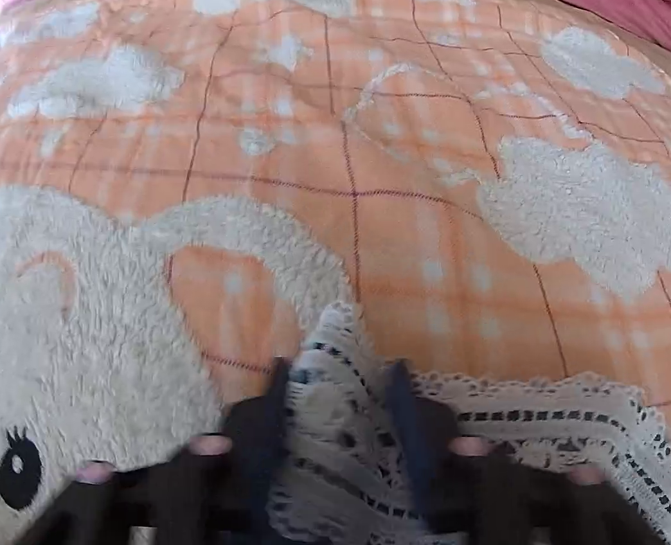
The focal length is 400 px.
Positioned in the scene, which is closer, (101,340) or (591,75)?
(101,340)

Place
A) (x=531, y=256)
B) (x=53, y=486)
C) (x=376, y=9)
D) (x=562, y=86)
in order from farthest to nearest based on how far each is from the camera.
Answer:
1. (x=376, y=9)
2. (x=562, y=86)
3. (x=531, y=256)
4. (x=53, y=486)

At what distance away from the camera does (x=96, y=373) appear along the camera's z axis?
124mm

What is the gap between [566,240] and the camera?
15.1cm

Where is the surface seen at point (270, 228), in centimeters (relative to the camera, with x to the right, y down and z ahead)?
(-2.5, -1.7, 15.2)

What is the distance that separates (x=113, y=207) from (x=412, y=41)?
0.21 m

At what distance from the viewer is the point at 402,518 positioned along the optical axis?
9.9cm

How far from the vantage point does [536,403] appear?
0.373 ft

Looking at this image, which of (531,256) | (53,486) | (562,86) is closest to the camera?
(53,486)

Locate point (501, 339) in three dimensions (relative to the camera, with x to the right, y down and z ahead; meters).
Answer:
(0.059, 0.024, 0.130)

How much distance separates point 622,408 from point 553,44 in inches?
10.96

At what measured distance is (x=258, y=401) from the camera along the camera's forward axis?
95 mm

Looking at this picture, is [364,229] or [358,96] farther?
[358,96]

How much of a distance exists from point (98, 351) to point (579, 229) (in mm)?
208

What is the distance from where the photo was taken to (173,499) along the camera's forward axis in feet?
0.20

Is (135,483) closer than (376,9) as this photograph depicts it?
Yes

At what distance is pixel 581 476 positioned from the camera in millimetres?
65

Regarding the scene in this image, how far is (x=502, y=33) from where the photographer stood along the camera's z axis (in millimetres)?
244

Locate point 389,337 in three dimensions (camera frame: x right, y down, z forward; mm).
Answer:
(18, 22, 130)

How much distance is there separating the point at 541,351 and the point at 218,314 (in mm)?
117

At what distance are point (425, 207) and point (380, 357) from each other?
6.6 centimetres

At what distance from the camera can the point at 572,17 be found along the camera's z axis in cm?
27.9

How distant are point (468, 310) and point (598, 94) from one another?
0.21 metres
